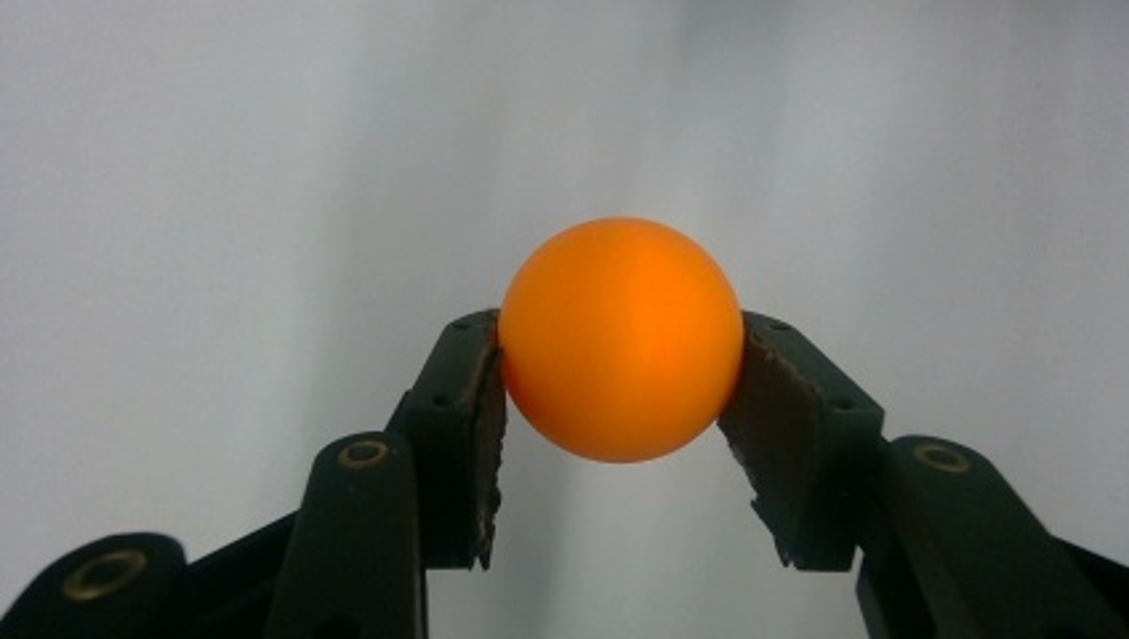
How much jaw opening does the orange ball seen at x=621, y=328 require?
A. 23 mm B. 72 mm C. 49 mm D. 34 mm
D
